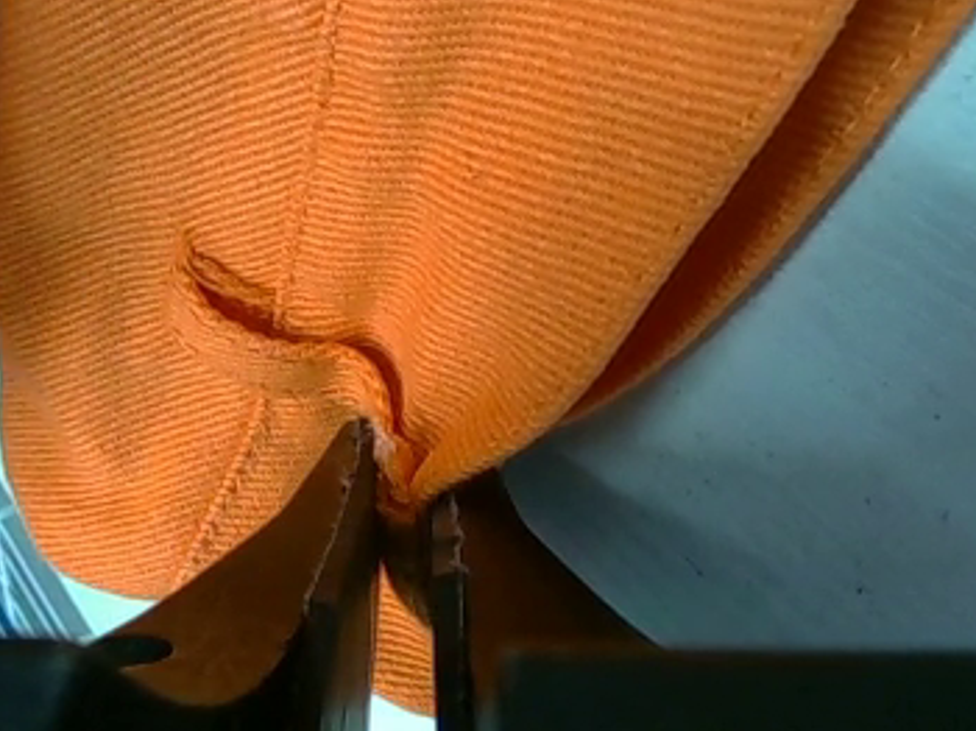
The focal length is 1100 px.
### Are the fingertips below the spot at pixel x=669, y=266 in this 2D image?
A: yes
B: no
A: yes

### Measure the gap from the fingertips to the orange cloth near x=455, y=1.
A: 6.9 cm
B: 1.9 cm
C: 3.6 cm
A: 6.9 cm

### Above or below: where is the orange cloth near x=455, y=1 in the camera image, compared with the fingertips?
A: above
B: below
A: above

